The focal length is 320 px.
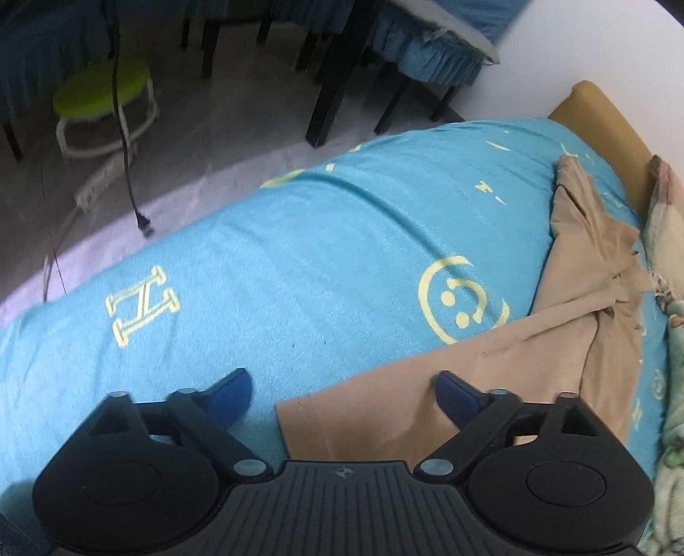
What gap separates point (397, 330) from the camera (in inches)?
8.45

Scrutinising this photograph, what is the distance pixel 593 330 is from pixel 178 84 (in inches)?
48.27

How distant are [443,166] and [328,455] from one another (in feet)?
0.993

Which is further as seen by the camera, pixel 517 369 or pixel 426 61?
pixel 426 61

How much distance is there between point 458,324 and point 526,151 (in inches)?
14.81

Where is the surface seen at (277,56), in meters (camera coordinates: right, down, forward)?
(-0.277, -0.965, 0.999)

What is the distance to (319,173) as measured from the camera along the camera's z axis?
26.3 centimetres

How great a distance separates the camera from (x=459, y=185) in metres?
0.307

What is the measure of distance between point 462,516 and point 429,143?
1.268 ft

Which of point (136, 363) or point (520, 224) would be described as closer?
point (136, 363)

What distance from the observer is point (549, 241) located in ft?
1.061

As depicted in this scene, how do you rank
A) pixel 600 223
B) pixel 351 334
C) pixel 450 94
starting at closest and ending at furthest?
pixel 351 334 < pixel 600 223 < pixel 450 94

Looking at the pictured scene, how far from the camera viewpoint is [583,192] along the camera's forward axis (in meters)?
0.357

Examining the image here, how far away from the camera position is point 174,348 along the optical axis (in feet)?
0.543

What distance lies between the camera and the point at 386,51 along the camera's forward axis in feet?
2.337

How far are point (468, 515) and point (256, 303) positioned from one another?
0.172 m

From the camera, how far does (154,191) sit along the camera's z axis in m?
0.603

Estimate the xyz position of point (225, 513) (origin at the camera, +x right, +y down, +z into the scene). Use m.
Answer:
(-0.021, 0.039, 0.043)

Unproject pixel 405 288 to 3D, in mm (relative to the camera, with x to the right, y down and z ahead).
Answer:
(45, -4, 231)

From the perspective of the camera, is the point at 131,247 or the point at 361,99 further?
the point at 361,99

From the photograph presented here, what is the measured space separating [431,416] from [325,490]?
137mm

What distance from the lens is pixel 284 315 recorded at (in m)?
0.195

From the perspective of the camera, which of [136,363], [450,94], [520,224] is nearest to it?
[136,363]
